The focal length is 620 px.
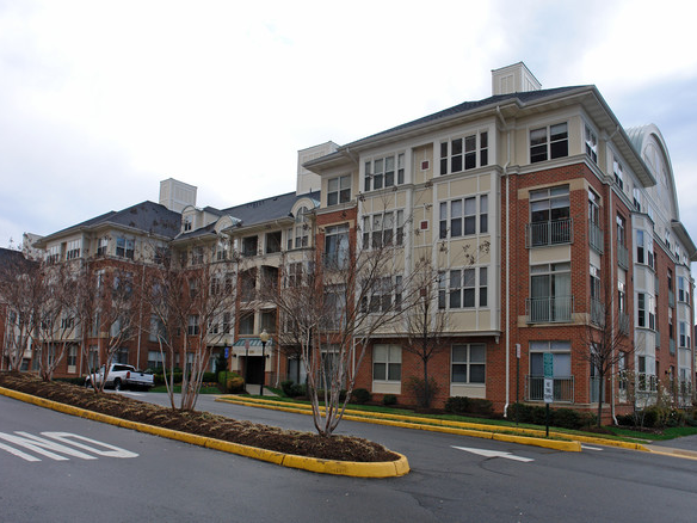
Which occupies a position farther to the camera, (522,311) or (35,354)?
(35,354)

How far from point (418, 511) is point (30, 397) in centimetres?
1666

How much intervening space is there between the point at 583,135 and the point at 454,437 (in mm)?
15315

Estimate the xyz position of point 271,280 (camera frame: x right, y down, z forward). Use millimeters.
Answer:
(-2035, 490, 16349)

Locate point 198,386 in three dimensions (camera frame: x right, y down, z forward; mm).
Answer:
(-3523, 2937, 14579)

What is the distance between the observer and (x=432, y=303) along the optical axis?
87.5 feet

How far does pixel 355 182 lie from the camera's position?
108 feet

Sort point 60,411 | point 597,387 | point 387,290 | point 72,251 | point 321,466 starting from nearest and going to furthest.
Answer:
1. point 321,466
2. point 387,290
3. point 60,411
4. point 597,387
5. point 72,251

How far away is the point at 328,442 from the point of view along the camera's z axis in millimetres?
10448

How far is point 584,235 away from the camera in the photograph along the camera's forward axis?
81.0ft

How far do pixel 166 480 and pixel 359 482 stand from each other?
272 cm

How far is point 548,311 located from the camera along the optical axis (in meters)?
25.2

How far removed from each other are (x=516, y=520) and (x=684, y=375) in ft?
129

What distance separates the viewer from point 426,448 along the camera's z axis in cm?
1358

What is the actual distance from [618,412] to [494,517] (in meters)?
21.8

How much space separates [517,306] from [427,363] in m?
4.91

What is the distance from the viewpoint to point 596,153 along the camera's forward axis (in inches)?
1089

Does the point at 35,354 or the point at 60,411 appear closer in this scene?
the point at 60,411

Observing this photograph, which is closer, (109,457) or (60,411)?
(109,457)

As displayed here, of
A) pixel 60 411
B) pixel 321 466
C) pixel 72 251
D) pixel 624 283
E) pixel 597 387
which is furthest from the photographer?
pixel 72 251

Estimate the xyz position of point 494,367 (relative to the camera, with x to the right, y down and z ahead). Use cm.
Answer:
(622, 449, 2602)

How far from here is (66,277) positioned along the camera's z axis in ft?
92.0

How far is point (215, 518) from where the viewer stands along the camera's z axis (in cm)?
666
